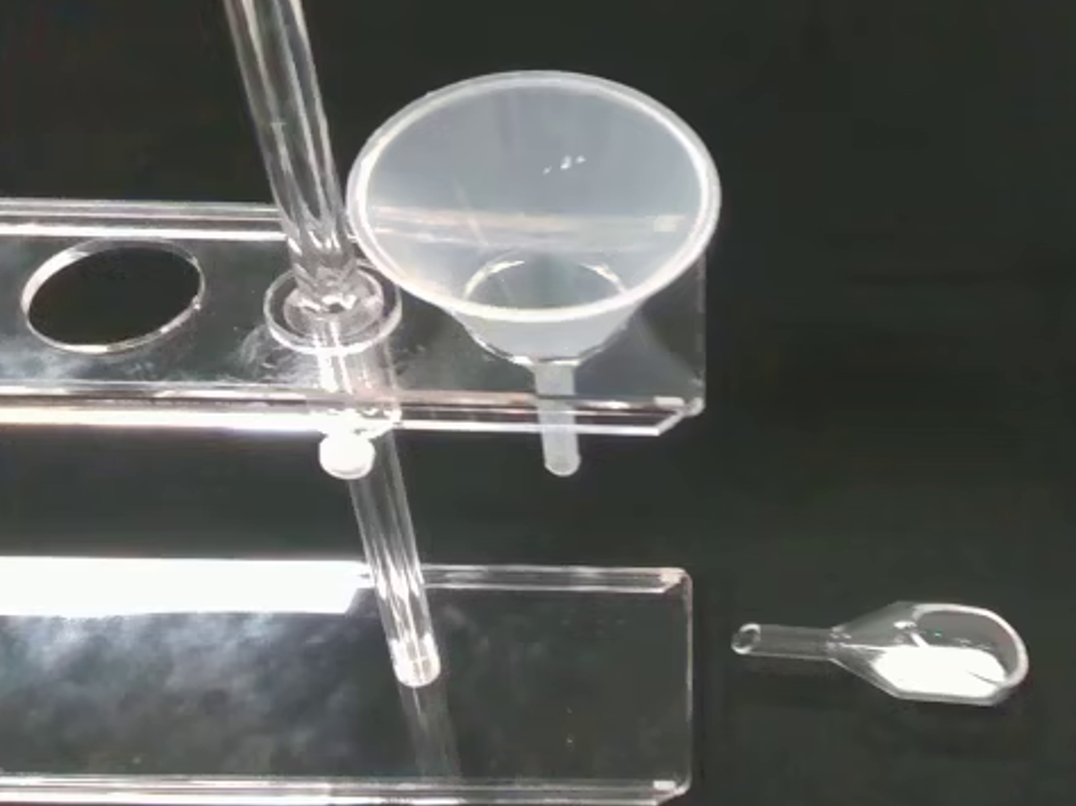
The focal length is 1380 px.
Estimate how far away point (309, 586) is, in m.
0.530
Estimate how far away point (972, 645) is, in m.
0.514
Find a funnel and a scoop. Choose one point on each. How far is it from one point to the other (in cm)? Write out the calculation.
Funnel: pixel (532, 212), depth ~ 38.3 cm
Scoop: pixel (913, 655), depth ~ 51.1 cm
Gap across the image ~ 18.7 cm
Depth gap = 51.1 - 38.3 = 12.8 cm
Total distance = sqrt(gap across the image**2 + depth gap**2) = sqrt(18.7**2 + 12.8**2) = 22.7 cm
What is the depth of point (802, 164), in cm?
72.2
